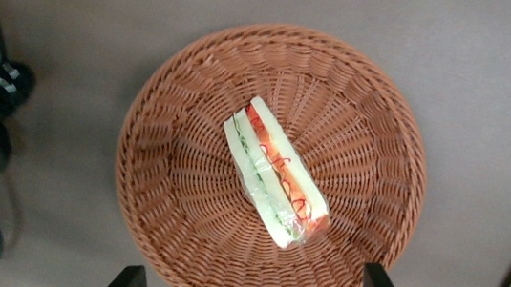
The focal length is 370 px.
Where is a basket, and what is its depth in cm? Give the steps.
Location: (176, 219)
Opposite edges: (157, 270), (381, 72)
Span in pixels = √((381 - 157)² + (270 - 72)²) = 299 px
True span ≈ 29.2 cm
Depth = focal length × true span / span in pixels = 370 × 29.2 / 299 = 36.1 cm
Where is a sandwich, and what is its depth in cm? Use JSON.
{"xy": [272, 173], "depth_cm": 32.3}
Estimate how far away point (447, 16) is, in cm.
37.2
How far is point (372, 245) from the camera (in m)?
0.388
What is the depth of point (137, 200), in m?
0.361
